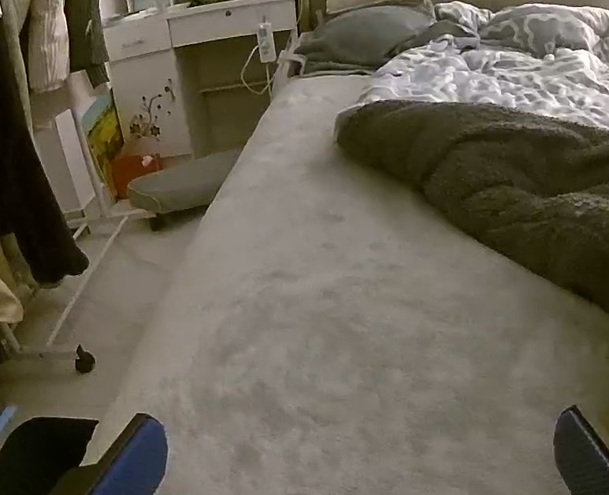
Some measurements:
1. How far back from the lens is the point at (144, 106)? No need to be exact.
181 centimeters.
2. Tell me the distance between the camera and the point at (326, 75). No need to be exact.
128 centimeters.
3. What depth does the camera see the point at (78, 254) at? No need to be exact.
85 centimeters.
4. Please determine whether the point at (130, 180) is closer to the camera than the point at (436, 202).
No.
5. Kindly provide the distance between the point at (130, 180) and the point at (436, 202). No need to be exact.
152 centimeters.
6. Give the depth of the point at (516, 184) relative to the camera. No need to be exact.
48 centimeters.
